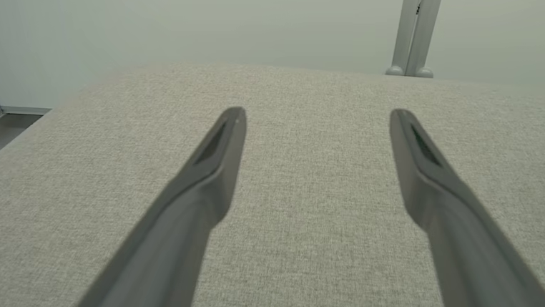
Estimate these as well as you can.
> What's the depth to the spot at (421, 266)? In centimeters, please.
roughly 21.8 cm
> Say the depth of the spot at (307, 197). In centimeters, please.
roughly 26.3 cm
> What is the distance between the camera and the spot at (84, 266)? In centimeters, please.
roughly 23.5 cm
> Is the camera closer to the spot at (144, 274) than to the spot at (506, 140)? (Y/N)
Y
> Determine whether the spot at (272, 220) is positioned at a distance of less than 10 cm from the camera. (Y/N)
N
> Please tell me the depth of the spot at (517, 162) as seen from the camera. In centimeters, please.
roughly 28.3 cm
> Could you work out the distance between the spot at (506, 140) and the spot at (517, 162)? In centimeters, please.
roughly 3.3 cm
